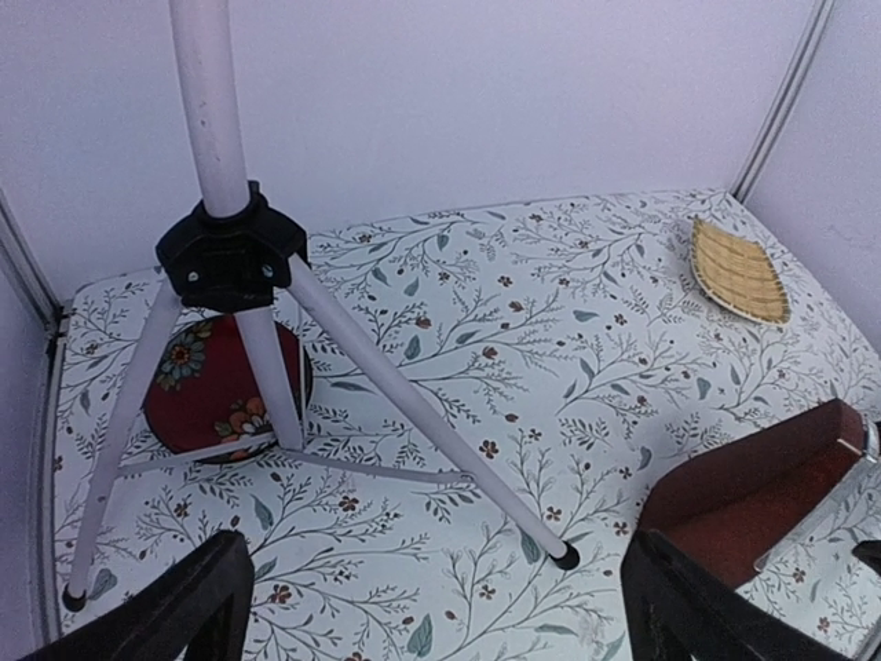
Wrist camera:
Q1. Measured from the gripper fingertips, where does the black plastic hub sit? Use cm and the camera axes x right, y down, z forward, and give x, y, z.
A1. (-7.9, -8.1, 7.4)

